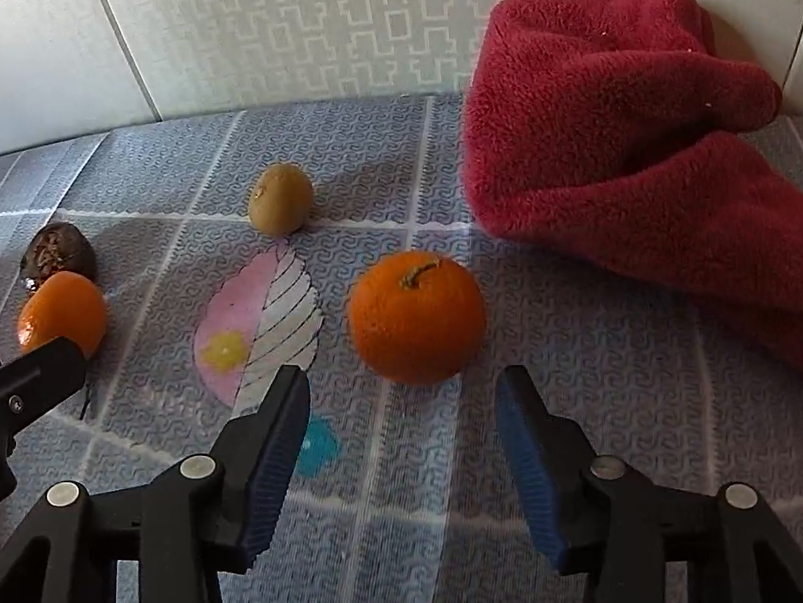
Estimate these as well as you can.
<question>If the mandarin @ (418, 318) were pushed directly away from the dark fruit @ (58, 249), would it move to the left or right in the image?</question>
<answer>Right.</answer>
<question>If I tell you to grab whichever is farther right in the image, which do you take, the dark fruit @ (58, 249) or the small tan fruit @ (281, 200)?</question>
<answer>The small tan fruit.</answer>
<question>Sweeping your gaze up the frame from its lower edge, which would you notice first, the small tan fruit @ (281, 200) or the mandarin @ (418, 318)?</question>
<answer>The mandarin.</answer>
<question>Which direction of camera yaw, right or left, would bring the small tan fruit @ (281, 200) closer to the middle of the image?</question>
<answer>Left.</answer>
<question>After exchanging the two side halves of this picture, would the right half contain the part of the red towel @ (601, 113)?</question>
<answer>No.</answer>
